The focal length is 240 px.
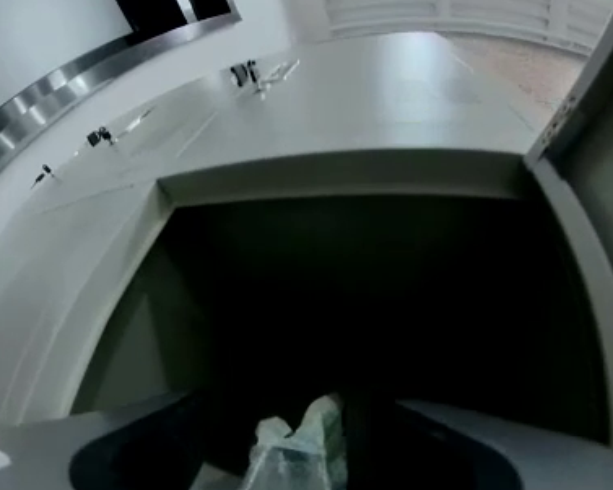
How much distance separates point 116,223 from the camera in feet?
0.492

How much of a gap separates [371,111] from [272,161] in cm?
8.0

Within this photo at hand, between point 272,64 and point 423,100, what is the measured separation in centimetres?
30.6

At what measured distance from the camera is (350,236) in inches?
7.00

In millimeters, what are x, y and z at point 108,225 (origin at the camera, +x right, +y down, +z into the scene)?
(-147, -18, 152)

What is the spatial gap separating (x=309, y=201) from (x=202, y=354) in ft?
0.635

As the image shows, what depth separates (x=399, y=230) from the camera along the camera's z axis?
0.534 feet

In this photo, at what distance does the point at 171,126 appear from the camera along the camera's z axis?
0.267m

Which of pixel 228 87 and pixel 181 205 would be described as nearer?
pixel 181 205

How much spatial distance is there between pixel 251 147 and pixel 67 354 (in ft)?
0.575

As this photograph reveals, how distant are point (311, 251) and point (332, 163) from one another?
0.080 meters

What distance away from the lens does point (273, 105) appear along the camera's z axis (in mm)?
214

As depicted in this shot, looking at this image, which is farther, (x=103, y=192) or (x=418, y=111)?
(x=103, y=192)

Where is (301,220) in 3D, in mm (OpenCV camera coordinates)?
(-3, -18, 176)

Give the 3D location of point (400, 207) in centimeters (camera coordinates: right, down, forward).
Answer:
(5.8, -2.4, 14.8)

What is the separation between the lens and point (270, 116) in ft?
0.641

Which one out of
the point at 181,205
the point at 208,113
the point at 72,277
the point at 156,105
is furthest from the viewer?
the point at 156,105

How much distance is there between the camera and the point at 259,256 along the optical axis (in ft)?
0.728

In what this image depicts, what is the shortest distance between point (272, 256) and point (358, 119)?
5.09 inches

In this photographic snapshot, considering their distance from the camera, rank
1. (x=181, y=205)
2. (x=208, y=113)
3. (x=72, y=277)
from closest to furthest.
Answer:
(x=72, y=277), (x=181, y=205), (x=208, y=113)

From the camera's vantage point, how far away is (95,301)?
118 mm

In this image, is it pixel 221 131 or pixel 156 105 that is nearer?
pixel 221 131

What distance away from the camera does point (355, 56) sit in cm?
29.0
